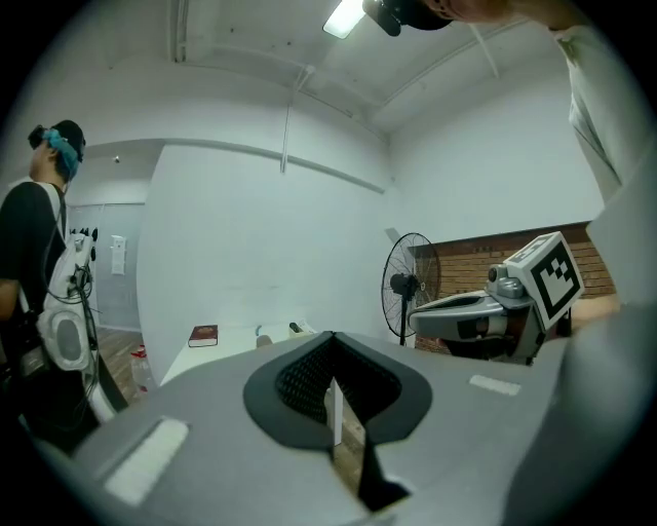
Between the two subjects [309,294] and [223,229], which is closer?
[223,229]

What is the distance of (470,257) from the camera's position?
45.82 inches

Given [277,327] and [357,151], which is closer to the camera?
[277,327]

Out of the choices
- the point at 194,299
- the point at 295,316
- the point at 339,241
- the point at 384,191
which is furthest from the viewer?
the point at 384,191

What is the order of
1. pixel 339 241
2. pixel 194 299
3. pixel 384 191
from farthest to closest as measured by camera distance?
pixel 384 191, pixel 339 241, pixel 194 299

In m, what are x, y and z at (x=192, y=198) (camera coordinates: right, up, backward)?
(-0.900, 0.411, -0.775)

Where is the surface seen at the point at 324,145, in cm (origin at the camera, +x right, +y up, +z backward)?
(-5.0, 110.8, -127.4)

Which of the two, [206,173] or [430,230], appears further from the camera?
[430,230]

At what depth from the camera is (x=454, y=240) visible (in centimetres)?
121.4

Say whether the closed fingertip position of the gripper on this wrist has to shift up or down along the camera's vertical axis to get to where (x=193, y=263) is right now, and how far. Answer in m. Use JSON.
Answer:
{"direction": "up", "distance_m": 0.041}

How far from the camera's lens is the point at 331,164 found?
1.30 m

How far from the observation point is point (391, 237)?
1707mm

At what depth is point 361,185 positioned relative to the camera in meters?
1.55

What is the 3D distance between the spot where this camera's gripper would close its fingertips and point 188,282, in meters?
1.09

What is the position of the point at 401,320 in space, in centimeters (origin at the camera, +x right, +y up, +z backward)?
(56.2, -46.0, -111.2)

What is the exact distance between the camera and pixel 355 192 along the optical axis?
149.9cm

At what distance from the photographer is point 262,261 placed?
101.2cm

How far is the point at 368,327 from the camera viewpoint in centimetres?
148.3

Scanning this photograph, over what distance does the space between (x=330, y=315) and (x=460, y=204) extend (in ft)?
5.14

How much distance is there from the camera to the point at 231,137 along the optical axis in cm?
85.1

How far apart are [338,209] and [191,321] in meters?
1.42

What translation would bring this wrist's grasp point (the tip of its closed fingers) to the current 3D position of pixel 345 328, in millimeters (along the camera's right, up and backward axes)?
(130, -553, -1228)

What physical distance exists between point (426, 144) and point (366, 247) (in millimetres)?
1414

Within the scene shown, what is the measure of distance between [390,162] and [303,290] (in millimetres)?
1940

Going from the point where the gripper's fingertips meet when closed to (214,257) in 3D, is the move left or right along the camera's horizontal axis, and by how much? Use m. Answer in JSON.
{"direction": "left", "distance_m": 0.744}

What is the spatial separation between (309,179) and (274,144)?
409 millimetres

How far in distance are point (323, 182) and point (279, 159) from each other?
1.400ft
